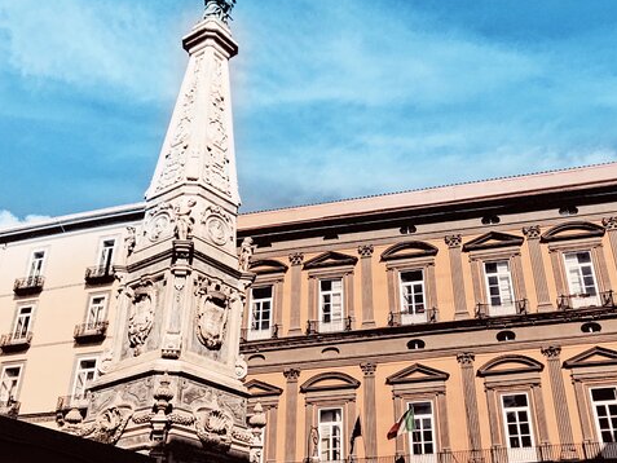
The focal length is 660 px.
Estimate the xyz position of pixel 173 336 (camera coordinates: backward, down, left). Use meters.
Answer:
(-9.10, 1.45, 1.84)

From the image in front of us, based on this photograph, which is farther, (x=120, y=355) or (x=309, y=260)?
(x=309, y=260)

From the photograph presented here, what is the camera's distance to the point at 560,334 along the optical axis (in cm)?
1985

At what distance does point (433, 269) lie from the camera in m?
22.1

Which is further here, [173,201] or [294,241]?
[294,241]

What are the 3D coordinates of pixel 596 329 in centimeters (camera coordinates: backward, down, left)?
(-1966, 298, -881)

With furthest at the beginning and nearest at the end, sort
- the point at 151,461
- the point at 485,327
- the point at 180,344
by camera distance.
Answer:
the point at 485,327 > the point at 180,344 > the point at 151,461

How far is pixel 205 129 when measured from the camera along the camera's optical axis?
37.2 feet

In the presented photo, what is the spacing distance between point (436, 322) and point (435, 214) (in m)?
4.07

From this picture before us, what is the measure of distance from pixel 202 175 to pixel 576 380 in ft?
45.5

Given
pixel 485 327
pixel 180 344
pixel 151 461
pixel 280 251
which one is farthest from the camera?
pixel 280 251

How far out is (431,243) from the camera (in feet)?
74.3

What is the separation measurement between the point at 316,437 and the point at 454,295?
637 cm

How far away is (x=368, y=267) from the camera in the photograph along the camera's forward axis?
22842mm

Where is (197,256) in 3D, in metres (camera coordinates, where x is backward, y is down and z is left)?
(-9.86, 0.38, 1.65)

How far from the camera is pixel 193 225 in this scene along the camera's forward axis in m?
10.1

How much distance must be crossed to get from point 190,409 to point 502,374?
13528 millimetres

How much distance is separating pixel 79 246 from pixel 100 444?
71.3 feet

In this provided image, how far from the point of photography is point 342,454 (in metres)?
20.2

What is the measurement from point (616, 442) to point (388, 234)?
385 inches

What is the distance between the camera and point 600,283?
797 inches

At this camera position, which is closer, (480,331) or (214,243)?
(214,243)

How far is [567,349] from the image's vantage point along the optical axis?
64.3ft
